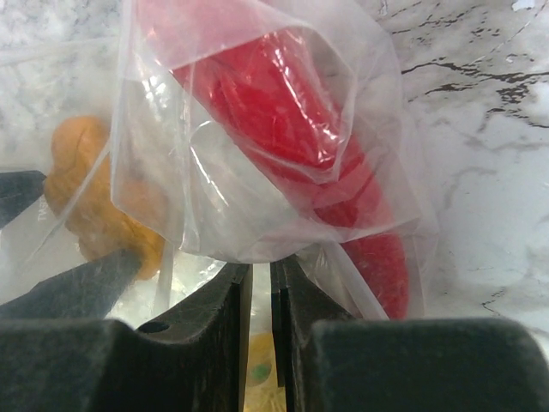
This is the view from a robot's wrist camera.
### I'm trying to tell which is farther from the camera, the surface at <520, 305> or the surface at <117, 154>.
1: the surface at <520, 305> 2: the surface at <117, 154>
2

### Distance of the surface at <198, 230> from camera < 20 cm?
1: No 2: Yes
2

### Range to the surface at <418, 196>?
1: 10.7 cm 2: 15.8 cm
1

### Depth of the surface at <310, 129> from the viewer?
1: 10.4 cm 2: 5.3 cm
1

### Please tell me whether the surface at <134, 162> or the surface at <171, 41> is farther from the camera.
1: the surface at <134, 162> 2: the surface at <171, 41>
1

### The surface at <171, 41> to the surface at <520, 305>, how far?
1: 13.5 cm 2: 6.7 cm 3: 1.6 cm 4: 3.3 cm
1

